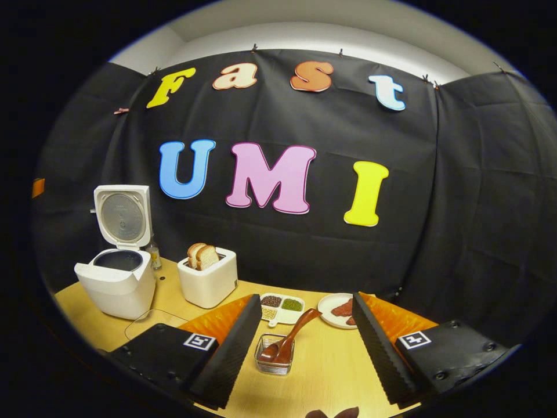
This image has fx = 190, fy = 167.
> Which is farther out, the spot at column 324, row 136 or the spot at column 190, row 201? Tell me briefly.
That's the spot at column 190, row 201.
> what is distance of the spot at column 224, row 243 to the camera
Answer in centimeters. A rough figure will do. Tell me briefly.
83 centimeters.
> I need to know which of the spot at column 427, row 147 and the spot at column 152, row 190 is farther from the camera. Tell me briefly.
The spot at column 152, row 190, I'd say.
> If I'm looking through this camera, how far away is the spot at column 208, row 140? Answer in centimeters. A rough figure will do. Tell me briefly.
Estimated at 80 centimeters.
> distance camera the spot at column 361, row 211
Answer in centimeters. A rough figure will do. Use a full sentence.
The camera is 73 centimeters from the spot at column 361, row 211.
